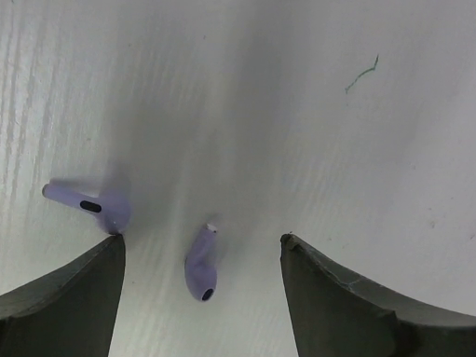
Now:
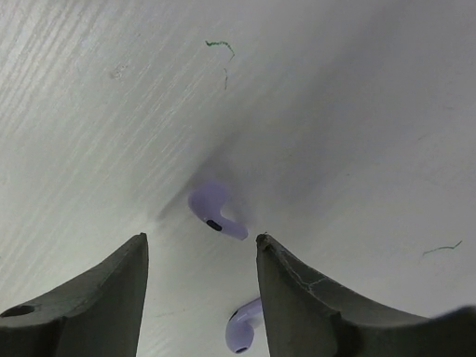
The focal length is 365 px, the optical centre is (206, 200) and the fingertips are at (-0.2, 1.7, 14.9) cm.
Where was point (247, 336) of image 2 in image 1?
[208, 278]
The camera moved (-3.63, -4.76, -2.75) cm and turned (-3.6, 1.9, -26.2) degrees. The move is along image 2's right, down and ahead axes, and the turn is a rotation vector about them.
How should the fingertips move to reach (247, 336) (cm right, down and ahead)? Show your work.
Match in image 1: (208, 278)
Lens distortion: small
With the camera's turn undone = (208, 278) rotated by (3.6, -1.9, 26.2) degrees = (167, 245)
Parallax in y = 245 - 336 = -91 px
Pixels from centre = 245 - 200 = 45 px
Depth = (focal length * move down - pixels from centre * move ahead) / parallax = (365 * (-4.76) - 45 * (-2.75)) / (-91) = (-1737.4 - (-123.75)) / (-91) = -1613.65 / (-91) = 17.7 cm
Right of the camera = (x - centre x) * depth / focal length = (247 - 206) * 17.7 / 365 = 2.0 cm
Down from the camera = (y - centre y) * depth / focal length = (336 - 200) * 17.7 / 365 = 6.6 cm
From the fingertips = (right, down, depth) - fingertips = (2.0, 6.6, 17.7) - (-0.2, 1.7, 14.9) = (2.2, 4.9, 2.8) cm
Would the fingertips close on that exact spot? no
